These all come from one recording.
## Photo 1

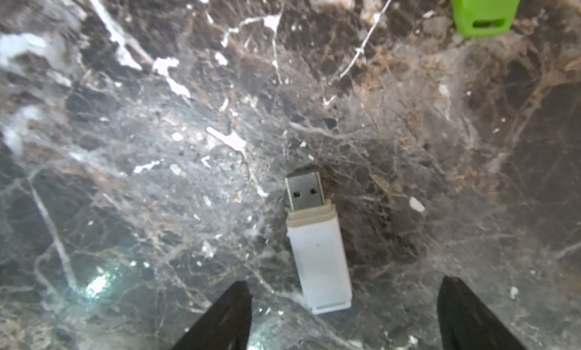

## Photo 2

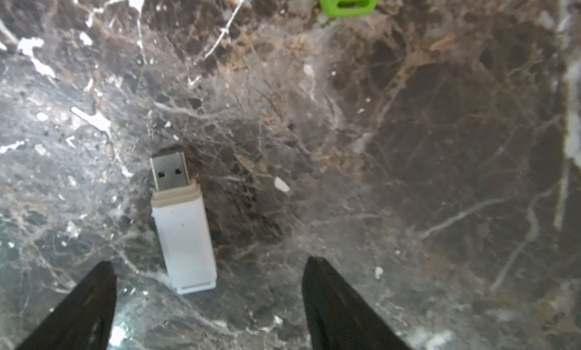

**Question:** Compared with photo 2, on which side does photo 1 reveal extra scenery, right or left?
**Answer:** left

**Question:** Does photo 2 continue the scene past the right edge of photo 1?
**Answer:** yes

